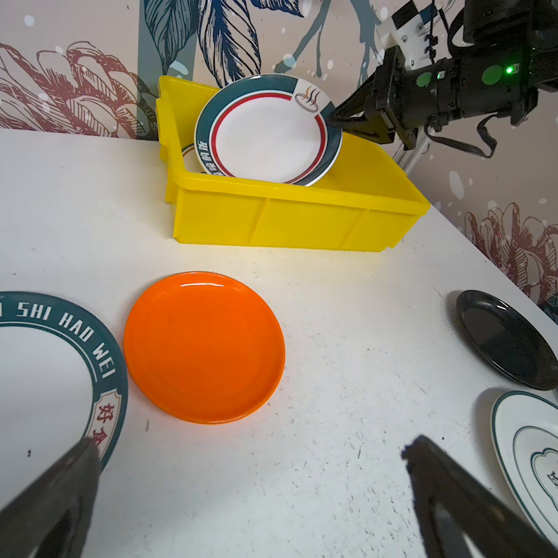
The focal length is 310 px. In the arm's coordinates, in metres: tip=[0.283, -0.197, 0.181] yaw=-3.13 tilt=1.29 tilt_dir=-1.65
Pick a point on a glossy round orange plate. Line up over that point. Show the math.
Glossy round orange plate: pixel (204, 345)
Where the gripper would land: (173, 543)
Gap right in the image: about 0.005 m
Gap up in the image: about 0.140 m
Image right, in the arm's axes = (cos(yaw), sin(yaw)) = (cos(-3.13), sin(-3.13)) = (-1.000, -0.012)
Image up, in the arm's axes = (-sin(yaw), cos(yaw)) = (0.012, -1.000)
Move = gap right * image right + gap up * image up = 0.005 * (-1.000, -0.012) + 0.140 * (0.012, -1.000) = (-0.003, -0.140) m
Target = tip + move = (0.283, -0.197) + (-0.003, -0.140) = (0.280, -0.337) m
Length of the move = sqrt((-0.003)^2 + (-0.140)^2) = 0.140 m
Lined up already (within 0.02 m)? 0.140 >= 0.02, so no
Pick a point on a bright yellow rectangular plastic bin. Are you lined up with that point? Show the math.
Bright yellow rectangular plastic bin: pixel (285, 219)
Where the gripper would land: (173, 543)
Gap right in the image: about 0.079 m
Gap up in the image: about 0.299 m
Image right, in the arm's axes = (cos(yaw), sin(yaw)) = (cos(-3.13), sin(-3.13)) = (-1.000, -0.012)
Image up, in the arm's axes = (-sin(yaw), cos(yaw)) = (0.012, -1.000)
Move = gap right * image right + gap up * image up = 0.079 * (-1.000, -0.012) + 0.299 * (0.012, -1.000) = (-0.075, -0.300) m
Target = tip + move = (0.283, -0.197) + (-0.075, -0.300) = (0.208, -0.497) m
Length of the move = sqrt((-0.075)^2 + (-0.300)^2) = 0.309 m
Lined up (within 0.02 m)? 0.309 >= 0.02, so no
